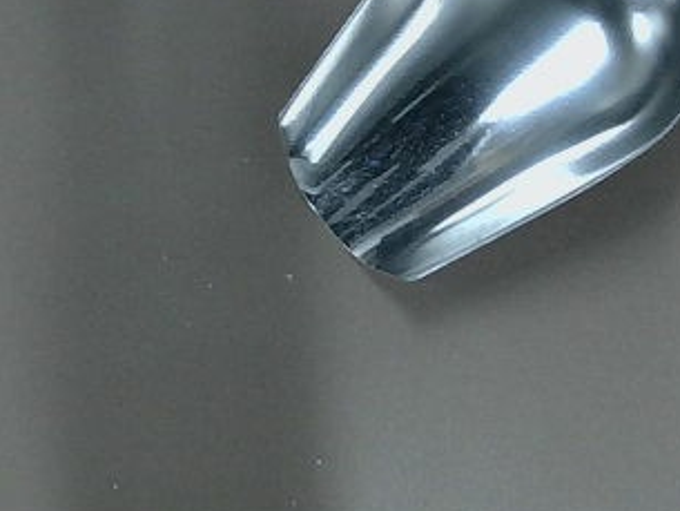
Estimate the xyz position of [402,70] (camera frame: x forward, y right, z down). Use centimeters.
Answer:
(31.9, 1.9, -5.8)

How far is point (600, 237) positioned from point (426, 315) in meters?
0.06

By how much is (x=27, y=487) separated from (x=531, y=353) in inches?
6.97

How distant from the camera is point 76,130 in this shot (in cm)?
36.0

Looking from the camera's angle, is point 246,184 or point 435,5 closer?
point 435,5

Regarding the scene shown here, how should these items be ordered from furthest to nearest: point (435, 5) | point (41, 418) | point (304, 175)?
point (41, 418) → point (304, 175) → point (435, 5)

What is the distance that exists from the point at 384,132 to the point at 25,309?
13.9 centimetres

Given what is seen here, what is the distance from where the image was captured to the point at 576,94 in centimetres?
31.1

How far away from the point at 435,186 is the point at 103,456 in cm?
14.6

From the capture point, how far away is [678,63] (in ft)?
0.97

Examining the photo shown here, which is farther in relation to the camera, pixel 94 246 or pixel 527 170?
pixel 94 246

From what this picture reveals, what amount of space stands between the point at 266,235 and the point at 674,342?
0.14m

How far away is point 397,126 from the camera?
1.062 feet

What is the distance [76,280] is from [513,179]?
0.15 m

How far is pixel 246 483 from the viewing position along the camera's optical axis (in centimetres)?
35.4

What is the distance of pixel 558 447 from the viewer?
0.34 metres

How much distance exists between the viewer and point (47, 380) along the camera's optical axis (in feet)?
1.19

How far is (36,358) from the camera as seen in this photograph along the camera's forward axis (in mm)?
363

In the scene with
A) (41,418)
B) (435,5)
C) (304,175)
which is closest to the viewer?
(435,5)

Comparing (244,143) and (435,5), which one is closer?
(435,5)

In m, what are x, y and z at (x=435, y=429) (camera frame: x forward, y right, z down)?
(0.346, 0.032, 0.058)

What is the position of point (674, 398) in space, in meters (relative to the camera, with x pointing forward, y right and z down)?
(0.335, 0.110, 0.047)

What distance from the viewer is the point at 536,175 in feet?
1.03
